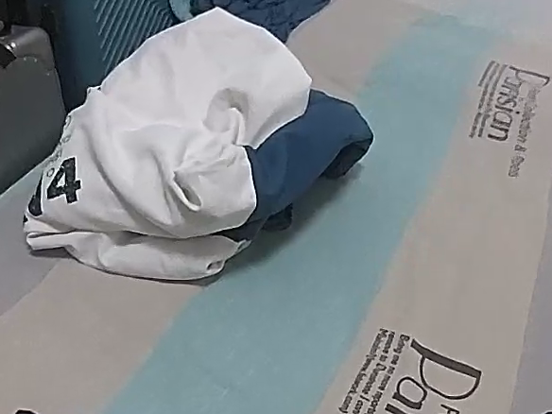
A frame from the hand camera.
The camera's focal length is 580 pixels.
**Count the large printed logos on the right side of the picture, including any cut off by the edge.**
Two logos

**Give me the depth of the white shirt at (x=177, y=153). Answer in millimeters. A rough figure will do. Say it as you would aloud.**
Five hundred twenty-one millimetres

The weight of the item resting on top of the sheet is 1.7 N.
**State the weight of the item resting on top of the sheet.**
1.7 N

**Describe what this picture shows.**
A crumpled white and navy garment lies on a beige and teal striped sheet with printed lettering.

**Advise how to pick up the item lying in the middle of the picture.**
Pinch a raised fold of the fabric and lift it slowly, without catching what's underneath.

